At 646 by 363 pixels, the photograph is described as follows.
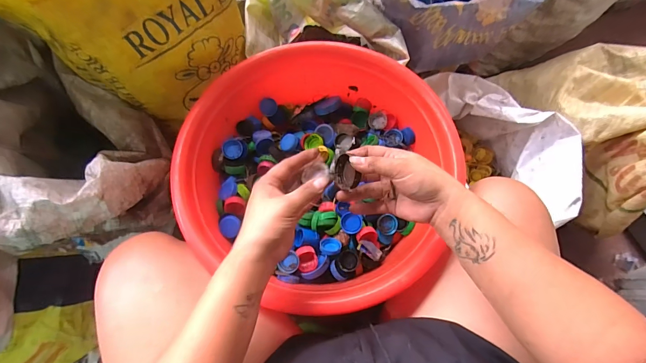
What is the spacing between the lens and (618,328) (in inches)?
10.24

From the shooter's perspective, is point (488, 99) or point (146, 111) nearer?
point (146, 111)

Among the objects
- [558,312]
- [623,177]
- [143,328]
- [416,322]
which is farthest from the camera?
[623,177]

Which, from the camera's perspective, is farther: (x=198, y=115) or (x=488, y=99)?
(x=488, y=99)

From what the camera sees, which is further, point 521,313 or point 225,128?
point 225,128

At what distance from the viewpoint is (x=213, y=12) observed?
501 mm

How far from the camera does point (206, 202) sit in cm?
47.8

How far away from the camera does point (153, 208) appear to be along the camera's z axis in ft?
1.957

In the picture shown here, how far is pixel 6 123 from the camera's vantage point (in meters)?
0.544

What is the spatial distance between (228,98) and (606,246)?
923 mm

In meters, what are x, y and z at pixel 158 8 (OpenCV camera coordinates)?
(-0.224, -0.236, 0.453)

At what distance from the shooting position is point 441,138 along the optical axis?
0.478 meters

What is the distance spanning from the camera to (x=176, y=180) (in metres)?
0.443

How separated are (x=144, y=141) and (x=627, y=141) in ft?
2.884

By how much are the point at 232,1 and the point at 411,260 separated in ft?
1.559

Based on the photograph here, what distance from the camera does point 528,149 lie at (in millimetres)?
660

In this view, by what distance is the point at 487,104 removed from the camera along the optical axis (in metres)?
0.671

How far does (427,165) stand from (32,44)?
704 mm

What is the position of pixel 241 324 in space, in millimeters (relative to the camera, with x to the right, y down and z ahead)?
(-76, 134, 310)

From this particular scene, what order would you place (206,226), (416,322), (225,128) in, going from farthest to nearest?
(225,128) → (206,226) → (416,322)

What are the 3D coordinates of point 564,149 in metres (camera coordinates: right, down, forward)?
(0.453, -0.059, 0.622)

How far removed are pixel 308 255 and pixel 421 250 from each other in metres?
0.159

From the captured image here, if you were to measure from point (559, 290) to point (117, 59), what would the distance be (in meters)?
0.577
